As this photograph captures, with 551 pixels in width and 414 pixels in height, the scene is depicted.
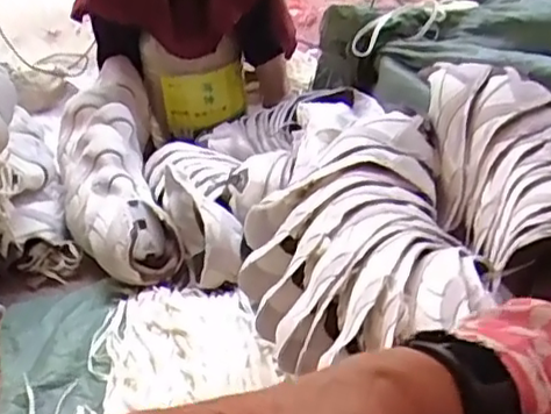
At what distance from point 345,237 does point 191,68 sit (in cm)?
72.0

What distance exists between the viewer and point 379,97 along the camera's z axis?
51.79 inches

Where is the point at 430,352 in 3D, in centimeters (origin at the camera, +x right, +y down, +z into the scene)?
(5.6, 5.2, 26.0)

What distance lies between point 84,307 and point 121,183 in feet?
0.73

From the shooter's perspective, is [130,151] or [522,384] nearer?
[522,384]

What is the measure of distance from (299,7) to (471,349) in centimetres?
254.5

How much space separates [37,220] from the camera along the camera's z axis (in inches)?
46.10

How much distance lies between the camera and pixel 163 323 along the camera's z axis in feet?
3.35

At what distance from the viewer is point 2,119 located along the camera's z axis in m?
1.04

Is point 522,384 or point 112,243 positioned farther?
point 112,243

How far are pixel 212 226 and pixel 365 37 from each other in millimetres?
515

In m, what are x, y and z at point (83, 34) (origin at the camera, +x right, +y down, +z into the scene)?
(-0.608, -0.545, 2.197)

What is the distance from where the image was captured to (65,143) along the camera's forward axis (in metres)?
1.33

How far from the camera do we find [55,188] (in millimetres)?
1286

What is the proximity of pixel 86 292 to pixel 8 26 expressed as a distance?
1.33 m

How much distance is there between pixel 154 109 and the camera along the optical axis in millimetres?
1480

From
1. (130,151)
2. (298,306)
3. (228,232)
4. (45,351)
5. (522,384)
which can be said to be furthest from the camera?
(130,151)

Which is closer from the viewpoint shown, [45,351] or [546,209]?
[546,209]

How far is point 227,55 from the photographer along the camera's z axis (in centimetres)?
142.3

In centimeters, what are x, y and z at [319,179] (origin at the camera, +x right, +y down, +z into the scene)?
(5.6, -3.5, 91.9)

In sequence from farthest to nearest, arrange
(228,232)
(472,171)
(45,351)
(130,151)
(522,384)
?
(130,151) → (228,232) → (45,351) → (472,171) → (522,384)

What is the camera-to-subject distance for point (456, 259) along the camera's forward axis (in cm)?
70.9

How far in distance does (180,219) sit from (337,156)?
36.3 centimetres
